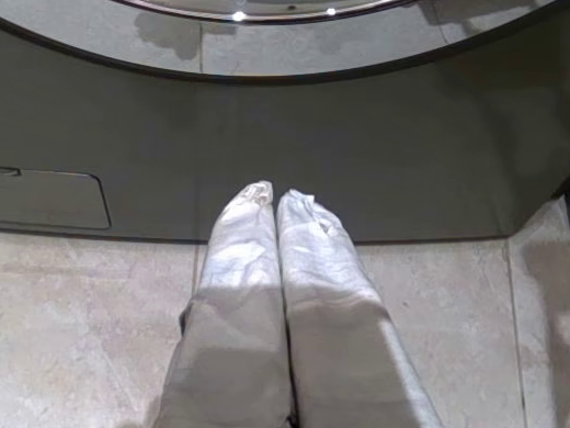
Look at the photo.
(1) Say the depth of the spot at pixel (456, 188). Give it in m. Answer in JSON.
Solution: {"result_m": 0.685}
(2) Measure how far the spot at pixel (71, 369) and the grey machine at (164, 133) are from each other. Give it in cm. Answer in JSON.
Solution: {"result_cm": 27.9}
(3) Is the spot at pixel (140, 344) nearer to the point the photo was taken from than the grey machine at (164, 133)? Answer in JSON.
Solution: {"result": false}
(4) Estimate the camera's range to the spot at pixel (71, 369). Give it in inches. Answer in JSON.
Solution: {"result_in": 27.9}
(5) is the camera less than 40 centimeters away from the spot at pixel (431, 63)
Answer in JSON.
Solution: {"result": false}
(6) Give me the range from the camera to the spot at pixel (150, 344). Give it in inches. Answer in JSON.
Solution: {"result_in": 28.7}
